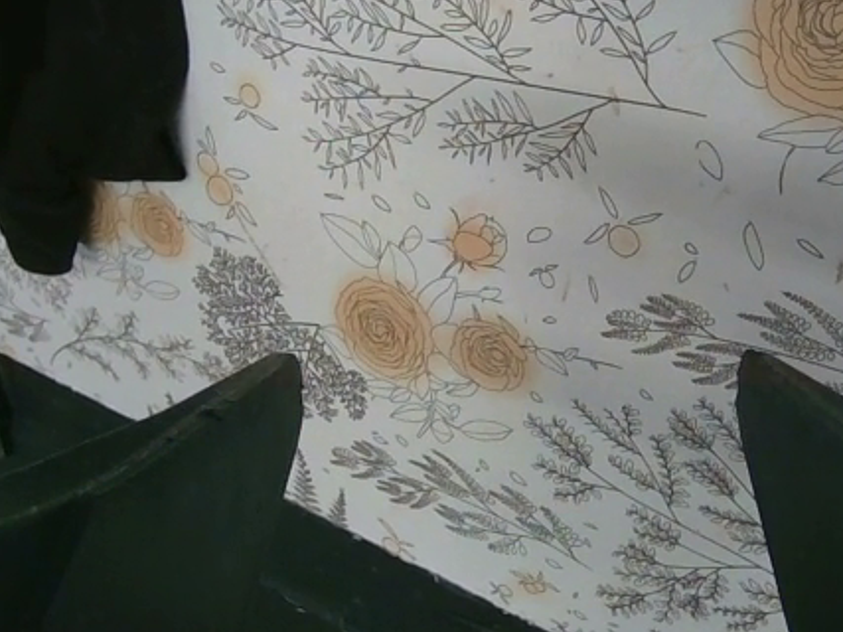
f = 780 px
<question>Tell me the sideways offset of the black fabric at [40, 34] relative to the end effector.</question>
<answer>left by 158 millimetres</answer>
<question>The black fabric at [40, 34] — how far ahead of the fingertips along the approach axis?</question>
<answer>138 millimetres</answer>
